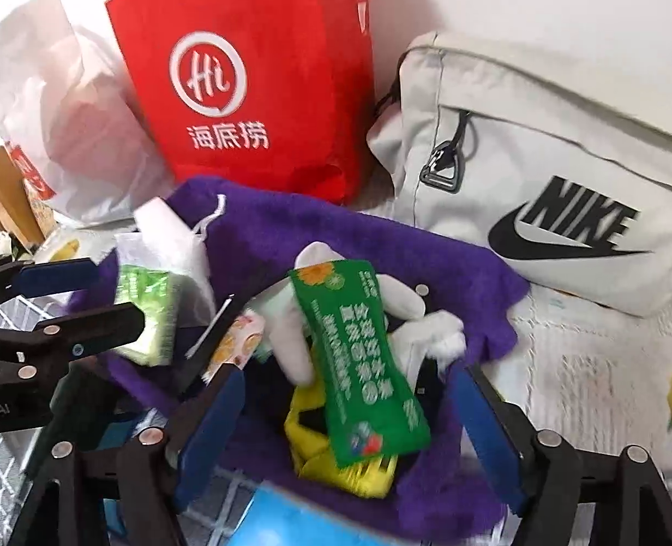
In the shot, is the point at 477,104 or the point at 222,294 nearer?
the point at 477,104

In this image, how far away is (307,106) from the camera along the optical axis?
0.245 m

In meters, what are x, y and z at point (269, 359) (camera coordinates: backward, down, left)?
(-0.219, 0.058, 0.045)

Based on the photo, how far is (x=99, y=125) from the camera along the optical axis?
0.950ft

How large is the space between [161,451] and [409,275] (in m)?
0.230

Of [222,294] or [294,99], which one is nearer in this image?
[294,99]

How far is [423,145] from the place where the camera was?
0.812ft

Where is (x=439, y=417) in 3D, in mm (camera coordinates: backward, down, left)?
(-178, 85, -60)

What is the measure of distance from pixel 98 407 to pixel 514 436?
0.275 metres

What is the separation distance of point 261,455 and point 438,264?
0.187m

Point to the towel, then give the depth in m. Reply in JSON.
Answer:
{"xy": [289, 226], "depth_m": 0.310}

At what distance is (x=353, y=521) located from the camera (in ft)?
0.414

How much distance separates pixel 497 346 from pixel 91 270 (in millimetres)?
265

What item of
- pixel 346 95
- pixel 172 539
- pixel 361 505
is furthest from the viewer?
pixel 346 95

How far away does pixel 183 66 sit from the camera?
237 millimetres

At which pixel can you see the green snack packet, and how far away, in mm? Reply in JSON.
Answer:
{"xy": [360, 352], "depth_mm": 187}

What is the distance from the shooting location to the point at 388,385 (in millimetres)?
178

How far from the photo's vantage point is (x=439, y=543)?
0.472 feet

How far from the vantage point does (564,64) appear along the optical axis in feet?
0.568
